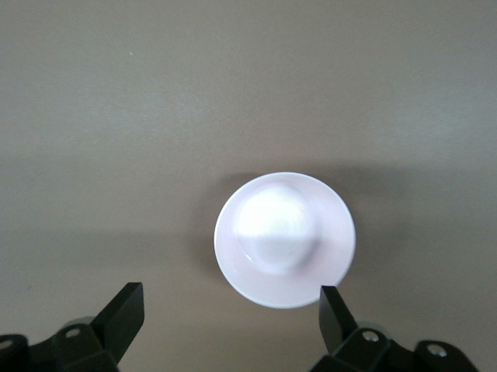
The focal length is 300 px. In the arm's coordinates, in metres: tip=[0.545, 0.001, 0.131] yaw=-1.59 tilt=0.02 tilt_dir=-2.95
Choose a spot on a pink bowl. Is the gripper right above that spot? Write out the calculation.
Pink bowl: pixel (285, 239)
Going straight down, the gripper lands at: (240, 239)
Offset right in the image: about 0.045 m
Offset up in the image: about -0.002 m
Image right, in the arm's axes = (cos(yaw), sin(yaw)) = (cos(-1.59), sin(-1.59)) = (-0.019, -1.000)
Image up, in the arm's axes = (-sin(yaw), cos(yaw)) = (1.000, -0.019)
Move = offset right * image right + offset up * image up = 0.045 * (-0.019, -1.000) + (-0.002) * (1.000, -0.019) = (-0.003, -0.045) m
New position = tip + move = (0.545, 0.001) + (-0.003, -0.045) = (0.542, -0.044) m
Length of the move = sqrt((-0.003)^2 + (-0.045)^2) = 0.045 m
Lined up (within 0.02 m)? 0.045 >= 0.02, so no
